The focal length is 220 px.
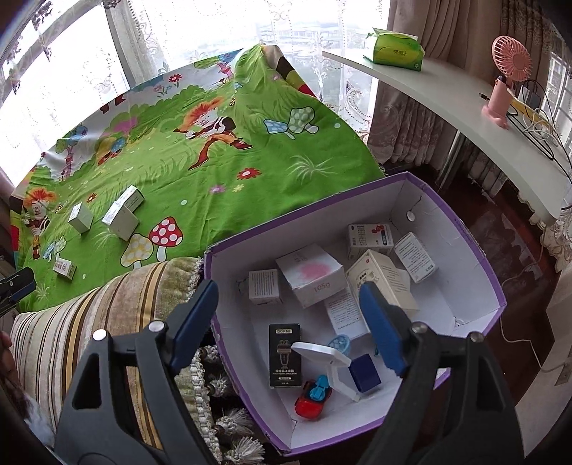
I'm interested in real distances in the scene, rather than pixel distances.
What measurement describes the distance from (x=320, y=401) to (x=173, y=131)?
59.8 cm

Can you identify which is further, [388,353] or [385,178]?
[385,178]

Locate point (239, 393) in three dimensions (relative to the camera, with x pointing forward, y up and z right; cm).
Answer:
(14.7, -15.0, -4.4)

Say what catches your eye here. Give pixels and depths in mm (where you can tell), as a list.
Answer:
- red toy car [313, 397]: 200 mm
- black box [284, 355]: 229 mm
- pink fan [506, 75]
- purple bin [476, 247]: 203 mm
- curved white desk [447, 104]: 259 mm
- green tissue pack [393, 47]: 339 mm

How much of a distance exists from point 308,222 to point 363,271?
94 mm

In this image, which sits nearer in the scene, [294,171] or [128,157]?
[294,171]

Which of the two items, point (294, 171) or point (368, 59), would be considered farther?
point (368, 59)

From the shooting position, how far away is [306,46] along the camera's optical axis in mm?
565

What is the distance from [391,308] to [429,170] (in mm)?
1282

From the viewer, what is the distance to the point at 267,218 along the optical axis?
263mm

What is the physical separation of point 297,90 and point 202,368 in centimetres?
41.1

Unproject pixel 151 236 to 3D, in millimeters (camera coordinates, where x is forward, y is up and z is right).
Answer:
(269, -20, -197)

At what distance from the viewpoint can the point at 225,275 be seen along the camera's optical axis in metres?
0.266

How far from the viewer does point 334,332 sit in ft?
0.872

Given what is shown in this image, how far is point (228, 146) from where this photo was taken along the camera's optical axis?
376mm

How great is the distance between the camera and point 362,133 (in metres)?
0.973

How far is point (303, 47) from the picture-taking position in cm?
56.5

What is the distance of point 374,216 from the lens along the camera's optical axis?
0.341 meters
